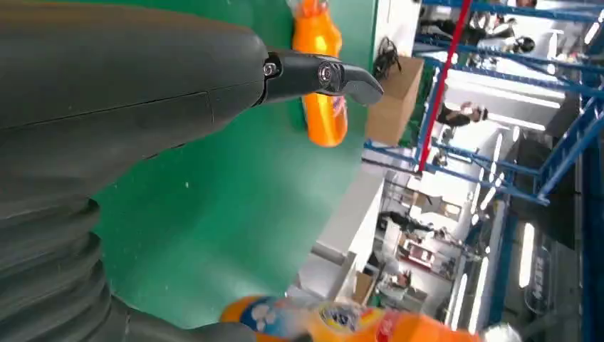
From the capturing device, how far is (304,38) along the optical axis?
0.458m

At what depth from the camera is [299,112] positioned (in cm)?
59.5

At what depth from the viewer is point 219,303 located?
21.85 inches

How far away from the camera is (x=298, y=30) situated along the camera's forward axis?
455mm

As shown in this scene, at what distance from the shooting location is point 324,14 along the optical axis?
0.444m

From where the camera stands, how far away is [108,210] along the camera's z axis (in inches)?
11.05

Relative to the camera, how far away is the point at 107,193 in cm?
27.4
